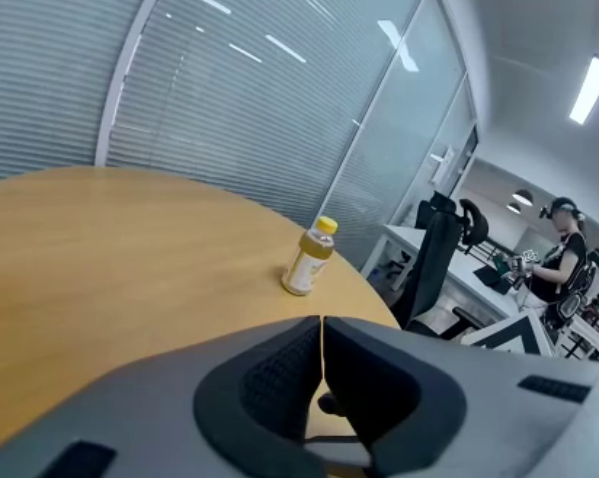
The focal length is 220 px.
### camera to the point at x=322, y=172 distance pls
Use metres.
about 1.16 m

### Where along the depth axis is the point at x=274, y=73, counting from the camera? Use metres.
about 0.70 m

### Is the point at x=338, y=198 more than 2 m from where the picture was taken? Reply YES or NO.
NO

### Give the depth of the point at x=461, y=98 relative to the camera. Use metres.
about 1.62 m

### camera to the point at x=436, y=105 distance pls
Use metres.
about 1.43 m

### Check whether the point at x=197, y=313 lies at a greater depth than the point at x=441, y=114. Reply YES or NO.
NO

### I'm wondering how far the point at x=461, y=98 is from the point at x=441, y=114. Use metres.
about 0.49 m

